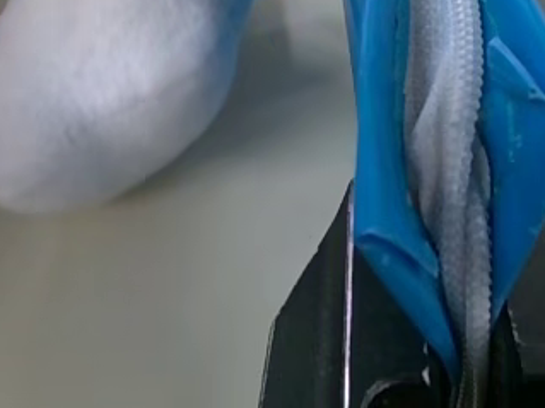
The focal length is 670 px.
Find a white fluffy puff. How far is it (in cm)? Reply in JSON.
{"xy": [108, 65], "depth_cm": 13.2}
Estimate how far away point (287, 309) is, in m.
0.064
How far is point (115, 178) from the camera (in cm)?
14.3
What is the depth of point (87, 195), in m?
0.143
